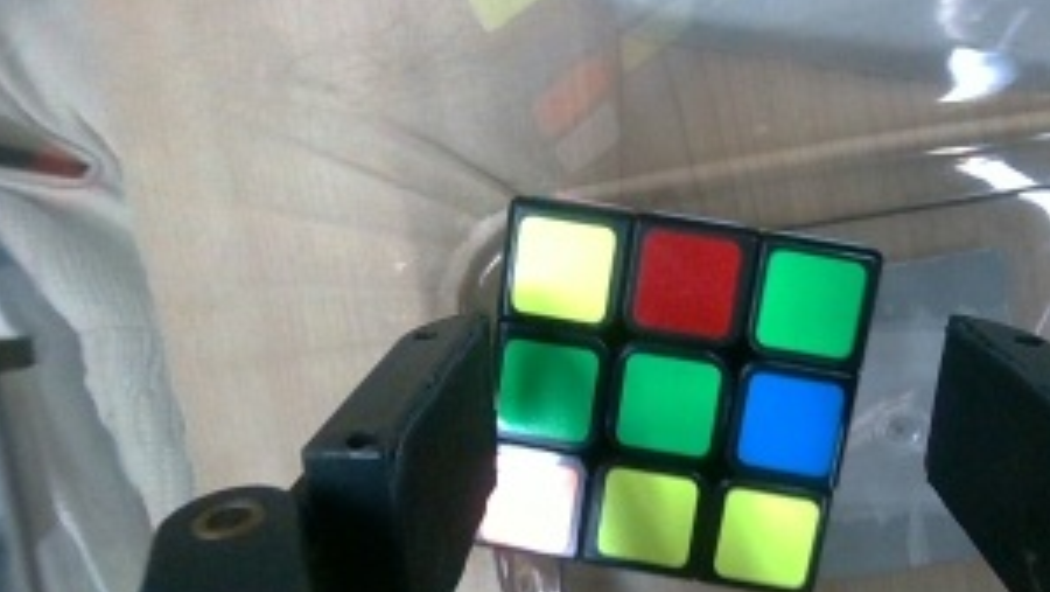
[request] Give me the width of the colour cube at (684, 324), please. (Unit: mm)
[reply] Just about 43mm.
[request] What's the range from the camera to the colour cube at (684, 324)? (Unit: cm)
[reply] The camera is 9.1cm from the colour cube at (684, 324).
